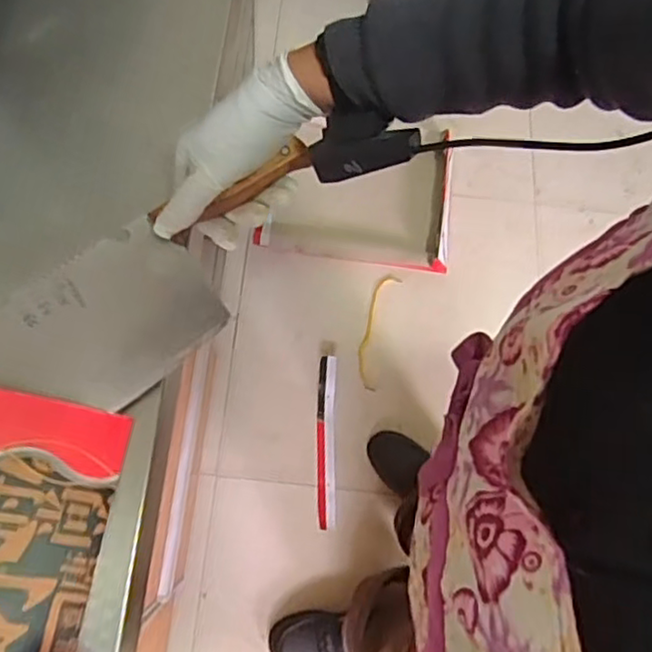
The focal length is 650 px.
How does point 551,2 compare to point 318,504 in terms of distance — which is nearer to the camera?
point 551,2

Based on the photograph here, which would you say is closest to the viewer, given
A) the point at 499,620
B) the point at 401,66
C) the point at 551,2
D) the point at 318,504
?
the point at 499,620

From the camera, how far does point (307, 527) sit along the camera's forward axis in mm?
1210

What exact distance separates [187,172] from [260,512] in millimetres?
879

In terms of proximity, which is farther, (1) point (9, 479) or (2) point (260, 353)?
(2) point (260, 353)

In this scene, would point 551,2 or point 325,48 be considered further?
point 325,48

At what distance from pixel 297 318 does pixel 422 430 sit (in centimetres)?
30.4

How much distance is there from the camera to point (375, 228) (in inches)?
49.85

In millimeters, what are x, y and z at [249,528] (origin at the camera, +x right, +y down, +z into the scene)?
(-135, 333, 1201)

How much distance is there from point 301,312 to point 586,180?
63.5 centimetres

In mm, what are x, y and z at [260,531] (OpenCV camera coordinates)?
(-116, 338, 1202)

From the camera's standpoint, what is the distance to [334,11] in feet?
5.022

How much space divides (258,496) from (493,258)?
0.623m

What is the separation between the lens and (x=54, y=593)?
408 mm

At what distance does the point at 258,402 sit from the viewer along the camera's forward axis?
123.4 centimetres

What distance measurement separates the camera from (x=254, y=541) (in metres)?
1.198

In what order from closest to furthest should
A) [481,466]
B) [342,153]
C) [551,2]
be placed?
[481,466] → [551,2] → [342,153]

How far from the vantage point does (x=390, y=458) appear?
120.4 centimetres

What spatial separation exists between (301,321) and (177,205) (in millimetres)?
846

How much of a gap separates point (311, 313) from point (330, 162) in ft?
2.807

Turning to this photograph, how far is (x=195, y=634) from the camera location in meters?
1.159

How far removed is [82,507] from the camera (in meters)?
0.421

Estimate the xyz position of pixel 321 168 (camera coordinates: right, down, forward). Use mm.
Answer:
(-4, -106, 424)
